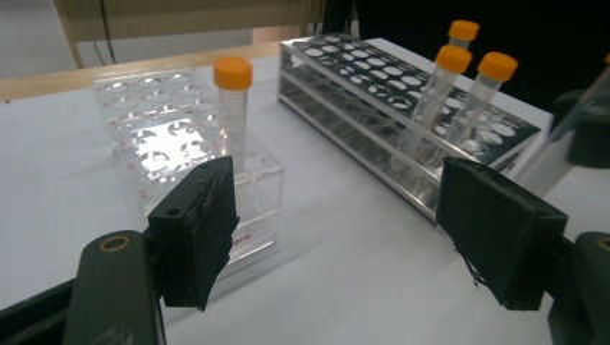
**Question:** Is the orange cap at x=232, y=68's width bigger than 3 centimeters? Reply YES or NO.
**Answer:** NO.

**Question:** How far is the perforated metal rack at x=350, y=86 from where the picture was taken?
**Answer:** 28.1 centimeters.

